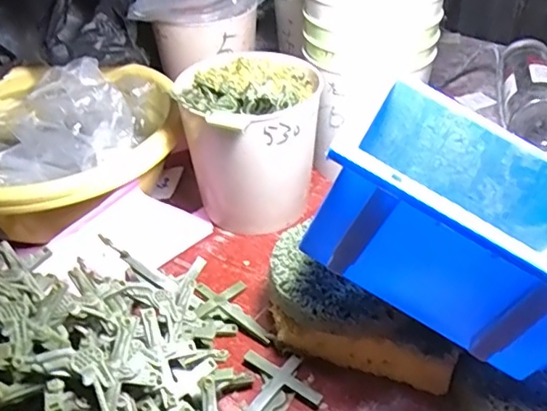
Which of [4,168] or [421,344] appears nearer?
[421,344]

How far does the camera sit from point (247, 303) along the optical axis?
40.6 cm

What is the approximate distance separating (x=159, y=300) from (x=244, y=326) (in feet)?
0.21

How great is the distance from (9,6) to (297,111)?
378mm

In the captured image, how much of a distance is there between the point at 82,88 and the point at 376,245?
1.112ft

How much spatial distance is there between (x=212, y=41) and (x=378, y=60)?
0.651ft

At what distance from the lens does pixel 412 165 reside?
36.7 cm

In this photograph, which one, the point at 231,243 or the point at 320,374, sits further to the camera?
the point at 231,243

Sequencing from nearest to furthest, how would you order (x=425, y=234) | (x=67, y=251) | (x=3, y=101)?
(x=425, y=234), (x=67, y=251), (x=3, y=101)

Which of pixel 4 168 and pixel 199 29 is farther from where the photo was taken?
pixel 199 29

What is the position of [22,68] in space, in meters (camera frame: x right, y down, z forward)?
(-0.247, -0.135, 0.537)

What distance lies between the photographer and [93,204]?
41.2 centimetres

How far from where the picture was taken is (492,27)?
3.979 ft

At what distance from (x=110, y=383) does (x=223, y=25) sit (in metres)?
0.38

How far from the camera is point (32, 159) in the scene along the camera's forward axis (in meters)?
0.43

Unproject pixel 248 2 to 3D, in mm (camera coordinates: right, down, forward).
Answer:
(-25, -202, 542)

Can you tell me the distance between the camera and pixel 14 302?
29.1 cm

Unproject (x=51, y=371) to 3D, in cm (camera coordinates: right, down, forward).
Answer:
(-11.0, 8.2, 26.9)

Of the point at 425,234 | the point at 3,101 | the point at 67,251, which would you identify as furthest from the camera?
the point at 3,101

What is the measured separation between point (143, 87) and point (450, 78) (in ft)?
1.24

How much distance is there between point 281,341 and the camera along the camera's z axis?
0.36m

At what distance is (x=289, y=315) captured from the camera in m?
0.35

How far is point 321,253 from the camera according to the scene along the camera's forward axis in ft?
0.98
